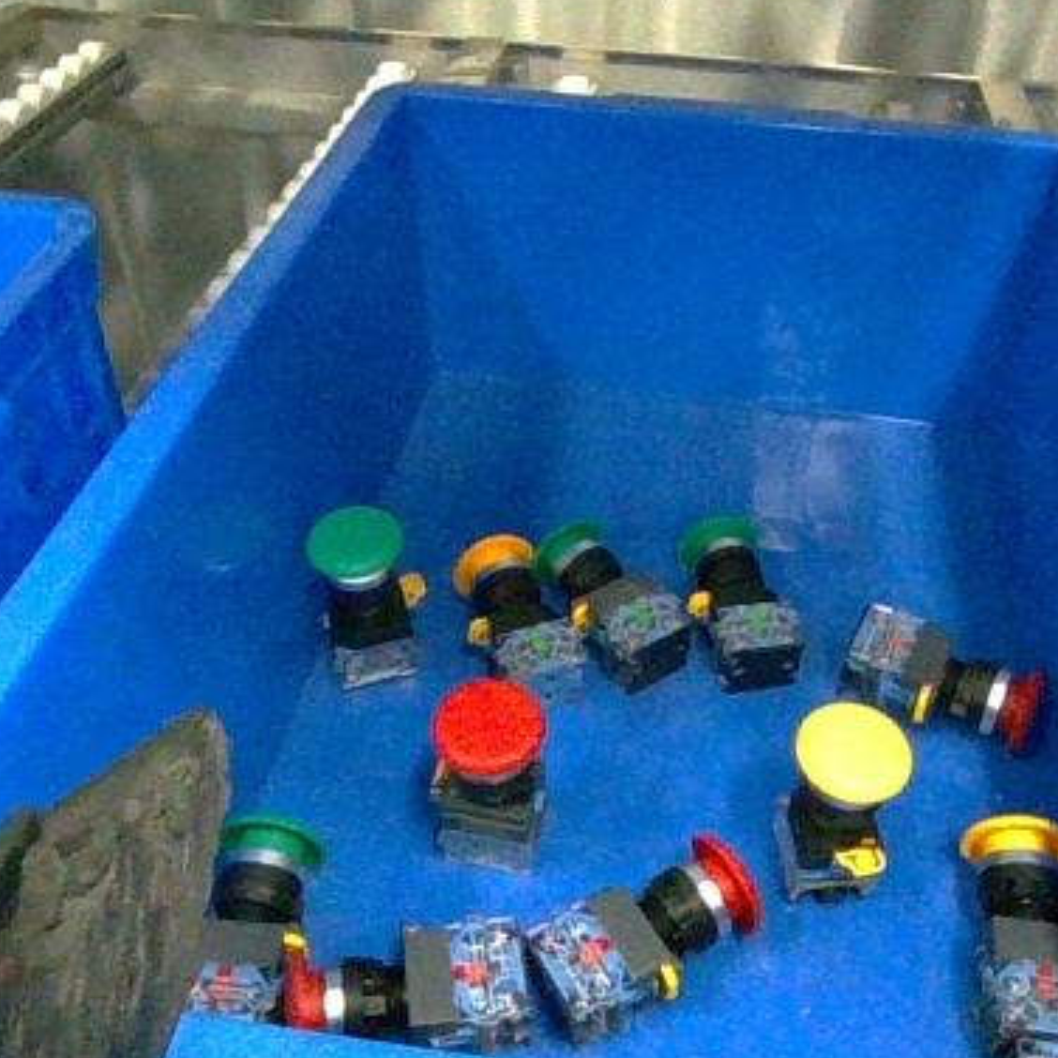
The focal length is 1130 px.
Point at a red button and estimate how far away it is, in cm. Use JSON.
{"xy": [488, 721], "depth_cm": 40.1}
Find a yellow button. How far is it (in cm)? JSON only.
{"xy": [856, 758], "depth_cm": 39.5}
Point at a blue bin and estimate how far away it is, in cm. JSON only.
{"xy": [901, 341], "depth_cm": 62.4}
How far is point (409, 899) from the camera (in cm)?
40.3
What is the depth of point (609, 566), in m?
0.52
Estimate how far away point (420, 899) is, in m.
0.40
